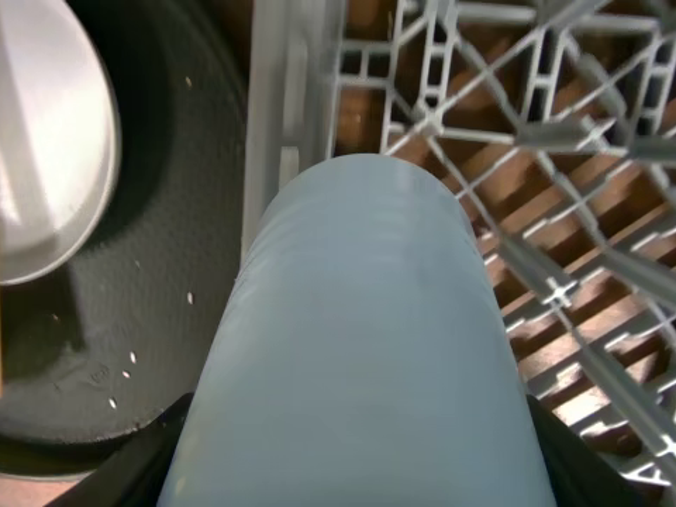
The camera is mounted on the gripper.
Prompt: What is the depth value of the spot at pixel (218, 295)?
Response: Around 27.3cm.

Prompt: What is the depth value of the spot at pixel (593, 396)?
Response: Around 24.8cm.

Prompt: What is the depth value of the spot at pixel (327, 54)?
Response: Around 19.5cm.

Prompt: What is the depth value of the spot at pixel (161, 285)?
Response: Around 27.7cm.

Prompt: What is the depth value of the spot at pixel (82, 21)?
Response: Around 24.7cm.

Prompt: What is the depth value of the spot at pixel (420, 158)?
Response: Around 23.1cm.

